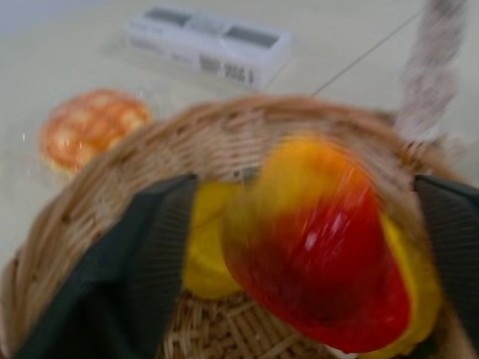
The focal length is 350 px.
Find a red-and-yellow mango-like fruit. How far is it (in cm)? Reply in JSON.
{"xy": [306, 248], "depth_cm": 9.7}
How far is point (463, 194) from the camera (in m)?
0.079
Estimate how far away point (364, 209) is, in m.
0.099
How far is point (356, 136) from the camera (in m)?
0.188
